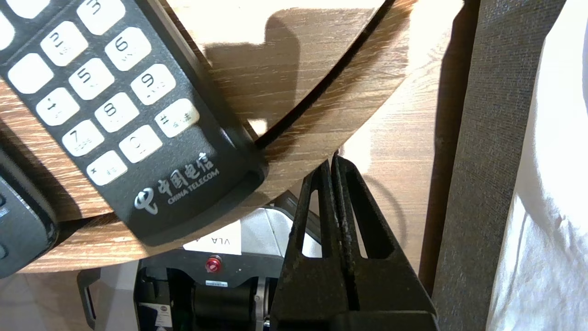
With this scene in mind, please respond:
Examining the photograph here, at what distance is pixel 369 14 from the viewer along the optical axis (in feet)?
0.32

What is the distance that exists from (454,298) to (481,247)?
17.6 centimetres

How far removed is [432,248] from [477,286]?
272 mm

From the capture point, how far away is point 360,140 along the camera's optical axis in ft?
2.30

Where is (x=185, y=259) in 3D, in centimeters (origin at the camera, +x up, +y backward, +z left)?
(-17.3, -55.5, 20.5)

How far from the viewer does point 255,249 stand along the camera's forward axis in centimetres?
52.8

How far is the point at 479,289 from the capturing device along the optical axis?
20.02 inches

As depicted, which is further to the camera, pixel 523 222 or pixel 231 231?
pixel 231 231

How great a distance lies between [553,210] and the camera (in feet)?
1.12

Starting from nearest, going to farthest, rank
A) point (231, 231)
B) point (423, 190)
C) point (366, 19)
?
point (366, 19)
point (231, 231)
point (423, 190)

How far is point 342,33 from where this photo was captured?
101mm

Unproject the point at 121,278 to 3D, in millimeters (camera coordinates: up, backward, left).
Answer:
(-222, -585, 344)

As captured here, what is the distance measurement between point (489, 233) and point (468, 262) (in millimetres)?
104

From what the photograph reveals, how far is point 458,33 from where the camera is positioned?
615 millimetres

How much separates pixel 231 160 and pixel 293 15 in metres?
0.05

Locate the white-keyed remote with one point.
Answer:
(115, 106)

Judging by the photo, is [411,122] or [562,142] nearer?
[562,142]

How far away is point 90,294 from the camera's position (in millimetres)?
599
